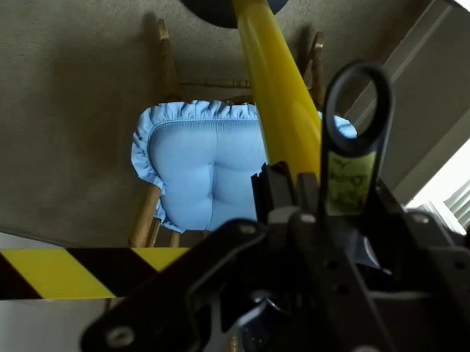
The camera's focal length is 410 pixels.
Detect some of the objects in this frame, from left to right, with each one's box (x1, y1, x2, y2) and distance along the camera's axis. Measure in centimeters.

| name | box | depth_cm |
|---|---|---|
| wooden chair | [129, 19, 324, 247] | 82.9 |
| blue chair cushion | [131, 101, 266, 232] | 90.8 |

